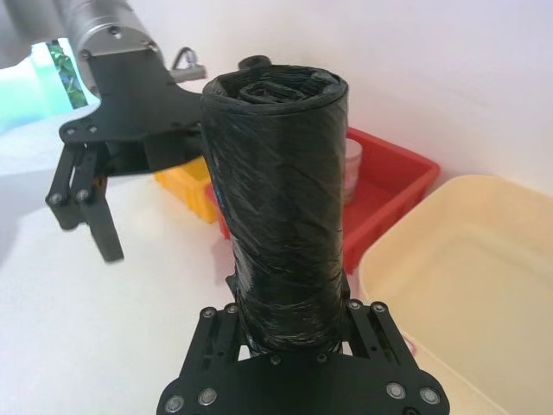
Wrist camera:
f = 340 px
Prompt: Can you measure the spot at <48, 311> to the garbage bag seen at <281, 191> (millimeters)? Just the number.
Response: 388

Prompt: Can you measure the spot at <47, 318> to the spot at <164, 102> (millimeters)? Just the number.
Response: 303

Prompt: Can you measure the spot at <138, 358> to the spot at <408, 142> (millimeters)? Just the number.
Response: 407

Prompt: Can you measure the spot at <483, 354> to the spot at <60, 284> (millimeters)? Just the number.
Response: 453

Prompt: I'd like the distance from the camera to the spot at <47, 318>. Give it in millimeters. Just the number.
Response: 356

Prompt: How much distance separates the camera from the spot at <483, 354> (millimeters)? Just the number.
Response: 313

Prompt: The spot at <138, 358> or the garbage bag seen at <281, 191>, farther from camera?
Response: spot at <138, 358>

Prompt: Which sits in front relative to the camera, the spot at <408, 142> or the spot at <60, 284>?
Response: spot at <60, 284>

